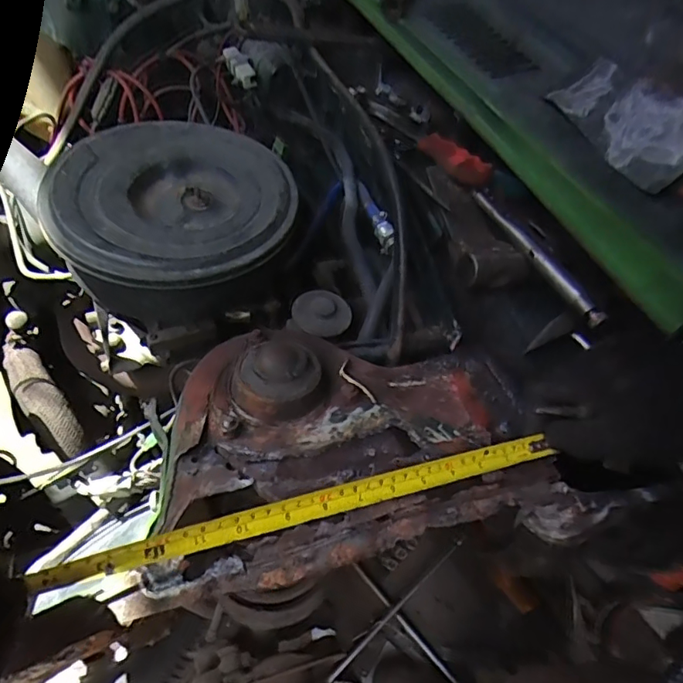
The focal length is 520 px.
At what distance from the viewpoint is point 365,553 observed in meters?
0.337

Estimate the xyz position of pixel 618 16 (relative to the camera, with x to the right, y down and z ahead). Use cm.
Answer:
(29.5, -34.6, 55.7)

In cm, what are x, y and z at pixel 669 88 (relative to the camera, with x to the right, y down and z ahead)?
(33.2, -25.6, 53.0)

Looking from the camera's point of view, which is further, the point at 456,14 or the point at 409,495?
the point at 456,14

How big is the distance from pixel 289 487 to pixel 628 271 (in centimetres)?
34.0

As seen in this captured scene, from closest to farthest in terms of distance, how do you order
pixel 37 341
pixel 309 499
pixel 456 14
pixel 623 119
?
pixel 309 499, pixel 623 119, pixel 456 14, pixel 37 341

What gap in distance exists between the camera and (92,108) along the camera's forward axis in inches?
31.23

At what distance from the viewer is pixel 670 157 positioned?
49.5 cm

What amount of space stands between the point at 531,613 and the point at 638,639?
0.258 meters

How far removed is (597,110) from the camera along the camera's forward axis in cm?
54.7

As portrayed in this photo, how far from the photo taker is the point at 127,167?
0.525 metres

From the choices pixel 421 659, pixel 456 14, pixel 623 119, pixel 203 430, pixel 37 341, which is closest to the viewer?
pixel 203 430

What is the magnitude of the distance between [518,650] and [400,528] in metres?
1.106

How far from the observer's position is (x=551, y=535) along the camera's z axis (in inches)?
20.68

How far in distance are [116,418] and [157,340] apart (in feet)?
1.048

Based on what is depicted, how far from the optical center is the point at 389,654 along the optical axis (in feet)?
3.929

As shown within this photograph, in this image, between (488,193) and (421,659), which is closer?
(488,193)

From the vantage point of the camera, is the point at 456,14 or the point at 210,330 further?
the point at 456,14

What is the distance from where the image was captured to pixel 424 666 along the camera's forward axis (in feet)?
3.875

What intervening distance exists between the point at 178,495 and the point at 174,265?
0.690ft

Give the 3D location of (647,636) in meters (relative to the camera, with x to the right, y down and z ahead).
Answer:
(0.720, 0.695, 1.233)

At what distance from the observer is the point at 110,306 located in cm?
52.3

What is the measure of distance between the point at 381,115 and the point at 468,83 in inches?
4.47
